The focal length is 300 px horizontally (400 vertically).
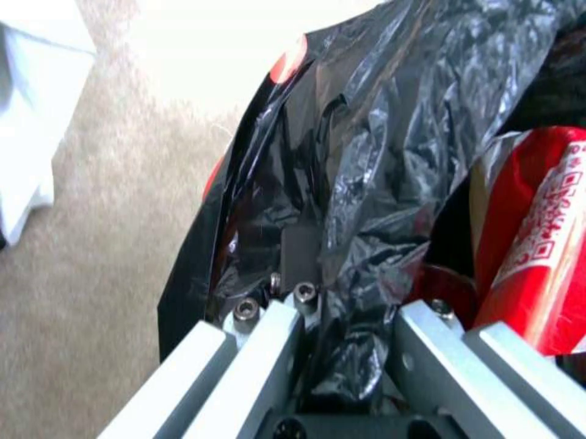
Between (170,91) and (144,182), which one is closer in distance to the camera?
(144,182)

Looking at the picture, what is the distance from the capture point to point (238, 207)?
0.468 ft

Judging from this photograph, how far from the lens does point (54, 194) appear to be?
17.37 inches

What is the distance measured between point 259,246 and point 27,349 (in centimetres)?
38.8

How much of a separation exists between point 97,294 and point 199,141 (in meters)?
0.307

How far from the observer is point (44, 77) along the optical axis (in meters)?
0.269

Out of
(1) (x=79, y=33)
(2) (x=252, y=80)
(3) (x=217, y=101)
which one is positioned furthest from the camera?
(2) (x=252, y=80)

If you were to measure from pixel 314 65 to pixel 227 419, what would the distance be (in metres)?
0.117

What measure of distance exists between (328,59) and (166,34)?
738 mm

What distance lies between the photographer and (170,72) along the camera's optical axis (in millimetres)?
676

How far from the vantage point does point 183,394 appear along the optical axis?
66mm

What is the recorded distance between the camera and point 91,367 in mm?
372

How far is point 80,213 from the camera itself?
450 mm

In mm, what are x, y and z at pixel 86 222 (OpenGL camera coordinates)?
(-311, -4, -447)

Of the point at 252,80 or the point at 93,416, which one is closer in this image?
the point at 93,416

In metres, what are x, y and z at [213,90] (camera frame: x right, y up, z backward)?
(-0.191, 0.234, -0.720)

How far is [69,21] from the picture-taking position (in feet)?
0.804

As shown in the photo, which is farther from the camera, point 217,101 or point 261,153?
point 217,101

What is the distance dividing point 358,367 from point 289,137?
8.1cm

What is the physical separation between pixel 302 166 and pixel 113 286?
40.8 centimetres

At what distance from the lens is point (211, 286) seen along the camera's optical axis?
0.138 m

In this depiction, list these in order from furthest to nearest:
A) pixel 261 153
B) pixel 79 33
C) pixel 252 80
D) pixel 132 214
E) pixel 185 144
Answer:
1. pixel 252 80
2. pixel 185 144
3. pixel 132 214
4. pixel 79 33
5. pixel 261 153

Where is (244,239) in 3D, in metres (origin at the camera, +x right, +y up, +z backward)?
(-0.022, -0.007, -0.137)
